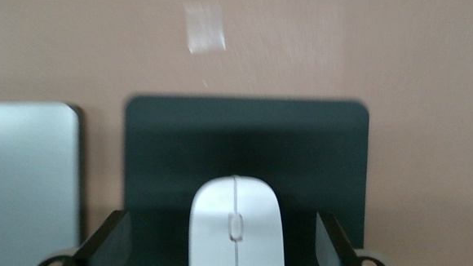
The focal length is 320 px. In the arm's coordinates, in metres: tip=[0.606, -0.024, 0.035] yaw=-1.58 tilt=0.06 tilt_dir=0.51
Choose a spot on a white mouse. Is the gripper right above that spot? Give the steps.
White mouse: at (235, 234)
Spot straight below the gripper: (228, 198)
Offset right in the image ≈ 0.004 m
Offset up in the image ≈ -0.019 m
Image right, in the arm's axes = (cos(yaw), sin(yaw)) = (cos(-1.58), sin(-1.58)) = (-0.009, -1.000)
Image up, in the arm's axes = (-sin(yaw), cos(yaw)) = (1.000, -0.009)
Move = offset right * image right + offset up * image up = 0.004 * (-0.009, -1.000) + (-0.019) * (1.000, -0.009) = (-0.019, -0.004) m
Target = tip + move = (0.606, -0.024) + (-0.019, -0.004) = (0.587, -0.028) m
Length of the move = sqrt((-0.019)^2 + (-0.004)^2) = 0.019 m
Lined up (within 0.02 m)? 0.019 < 0.02, so yes
